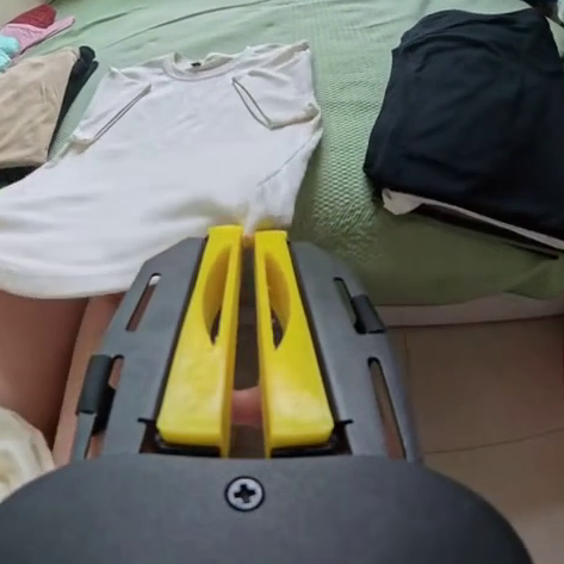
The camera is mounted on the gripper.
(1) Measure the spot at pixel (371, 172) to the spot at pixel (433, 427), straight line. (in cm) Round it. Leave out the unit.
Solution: 60
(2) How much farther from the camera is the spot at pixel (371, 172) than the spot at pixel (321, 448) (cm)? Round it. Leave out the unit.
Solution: 31
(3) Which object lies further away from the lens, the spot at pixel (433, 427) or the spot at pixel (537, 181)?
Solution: spot at pixel (433, 427)
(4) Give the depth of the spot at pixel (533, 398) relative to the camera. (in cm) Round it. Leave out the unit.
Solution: 68
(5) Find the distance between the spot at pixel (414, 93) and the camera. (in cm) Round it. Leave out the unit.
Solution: 39
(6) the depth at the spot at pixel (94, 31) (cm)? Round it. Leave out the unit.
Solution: 76
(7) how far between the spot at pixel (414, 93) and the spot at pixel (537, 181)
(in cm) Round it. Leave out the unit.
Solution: 20
